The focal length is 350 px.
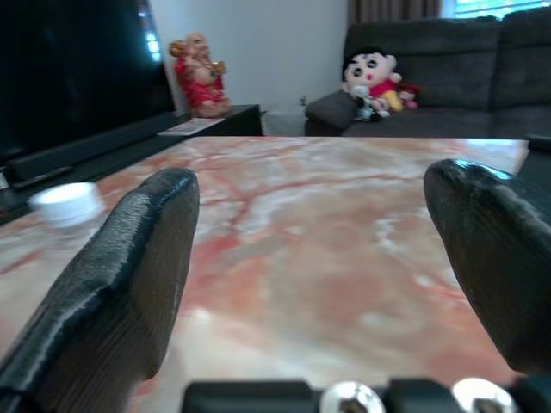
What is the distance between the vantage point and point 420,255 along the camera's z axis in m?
0.317

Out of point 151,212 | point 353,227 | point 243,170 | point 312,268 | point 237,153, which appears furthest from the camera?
point 237,153

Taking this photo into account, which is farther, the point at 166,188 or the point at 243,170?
the point at 243,170

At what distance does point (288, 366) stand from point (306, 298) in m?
0.067

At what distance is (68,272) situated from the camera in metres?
0.060

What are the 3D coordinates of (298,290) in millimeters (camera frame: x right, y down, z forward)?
(21, 75, 298)

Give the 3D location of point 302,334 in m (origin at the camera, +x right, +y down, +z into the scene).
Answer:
(0.022, 0.096, 0.255)

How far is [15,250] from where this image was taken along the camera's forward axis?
0.440m

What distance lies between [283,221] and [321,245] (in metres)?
0.071

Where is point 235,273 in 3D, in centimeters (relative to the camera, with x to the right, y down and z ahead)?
(-3.6, 6.8, 33.3)

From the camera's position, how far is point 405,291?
27.9 centimetres

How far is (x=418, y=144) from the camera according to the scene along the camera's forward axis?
59.5 cm

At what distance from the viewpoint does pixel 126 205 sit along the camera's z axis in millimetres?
70

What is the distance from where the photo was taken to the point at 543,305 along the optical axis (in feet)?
0.200

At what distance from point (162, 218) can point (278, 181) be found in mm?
456

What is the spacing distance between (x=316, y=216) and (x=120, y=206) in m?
0.351

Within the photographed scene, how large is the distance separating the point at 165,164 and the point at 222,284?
43.1 centimetres

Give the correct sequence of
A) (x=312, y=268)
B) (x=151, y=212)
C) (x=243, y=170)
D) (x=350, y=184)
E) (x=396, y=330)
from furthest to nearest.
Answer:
(x=243, y=170)
(x=350, y=184)
(x=312, y=268)
(x=396, y=330)
(x=151, y=212)

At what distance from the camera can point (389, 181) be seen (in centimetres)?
47.2

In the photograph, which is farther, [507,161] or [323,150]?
[323,150]

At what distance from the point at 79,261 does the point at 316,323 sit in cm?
22.6

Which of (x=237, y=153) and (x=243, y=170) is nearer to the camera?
(x=243, y=170)

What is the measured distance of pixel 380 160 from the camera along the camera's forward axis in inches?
21.47
